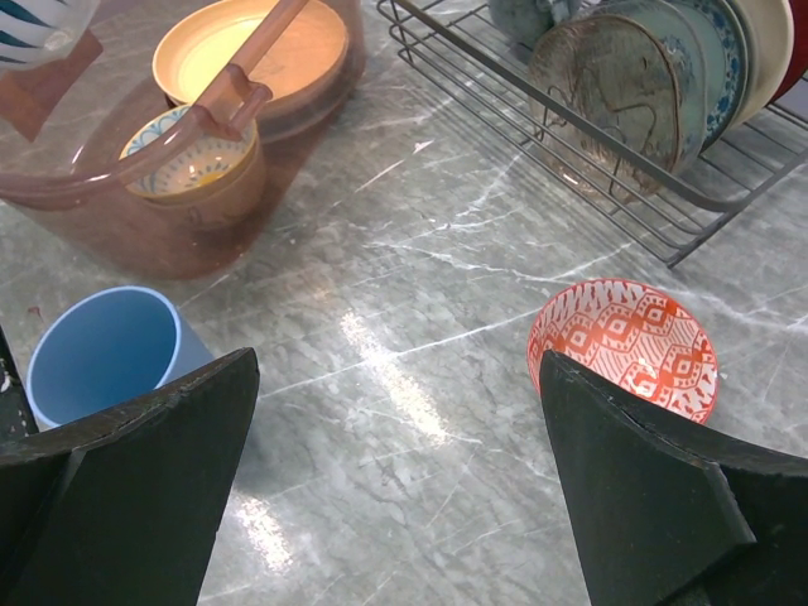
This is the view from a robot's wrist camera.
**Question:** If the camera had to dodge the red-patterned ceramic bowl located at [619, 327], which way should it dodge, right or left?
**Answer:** left

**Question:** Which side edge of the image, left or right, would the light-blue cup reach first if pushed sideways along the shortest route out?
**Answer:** left

